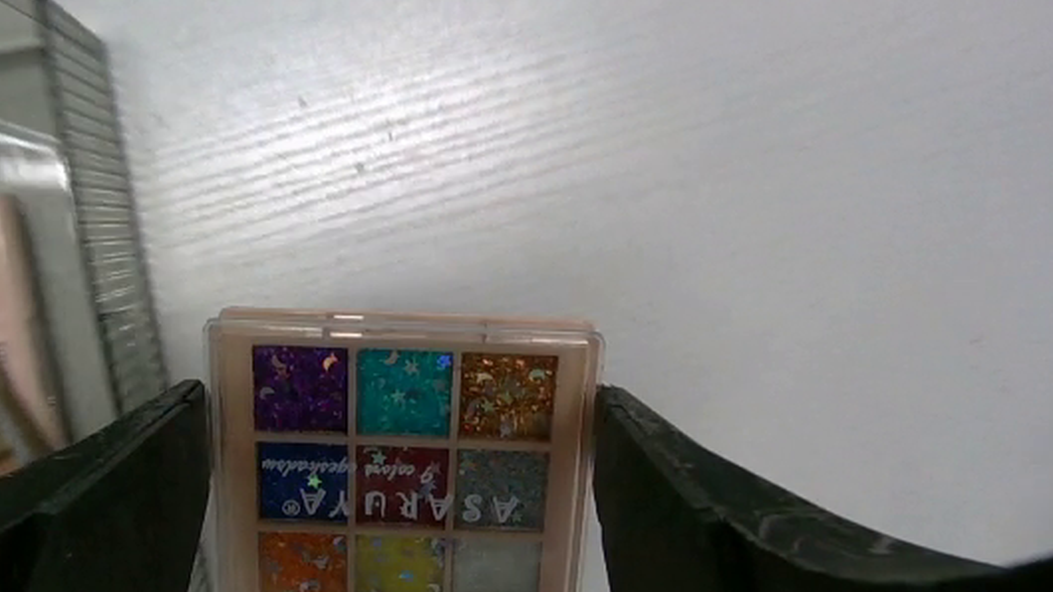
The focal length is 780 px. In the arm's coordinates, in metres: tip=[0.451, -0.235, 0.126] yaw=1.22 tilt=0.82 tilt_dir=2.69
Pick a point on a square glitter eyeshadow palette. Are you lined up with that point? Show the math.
Square glitter eyeshadow palette: pixel (404, 487)
Spot straight below the gripper: (402, 403)
Error right in the picture ~ 0.000 m
Error up in the picture ~ -0.016 m
Picture right, in the arm's axes = (cos(yaw), sin(yaw)) = (cos(1.22), sin(1.22)) = (0.344, 0.939)
Picture up, in the arm's axes = (-sin(yaw), cos(yaw)) = (-0.939, 0.344)
Move = error right * picture right + error up * picture up = 0.000 * (0.344, 0.939) + (-0.016) * (-0.939, 0.344) = (0.015, -0.006) m
Target = tip + move = (0.451, -0.235) + (0.015, -0.006) = (0.466, -0.241) m
Distance to move = sqrt(0.015**2 + (-0.006)**2) = 0.016 m
Lined up (within 0.02 m)? 0.016 < 0.02, so yes
